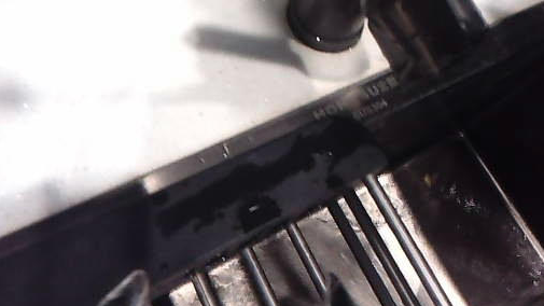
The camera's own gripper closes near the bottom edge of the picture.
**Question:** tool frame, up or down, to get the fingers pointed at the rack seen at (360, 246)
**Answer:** down

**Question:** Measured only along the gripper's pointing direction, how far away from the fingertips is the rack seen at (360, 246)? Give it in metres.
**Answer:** 0.160

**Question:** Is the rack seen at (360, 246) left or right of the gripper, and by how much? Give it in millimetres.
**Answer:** 56 to the right

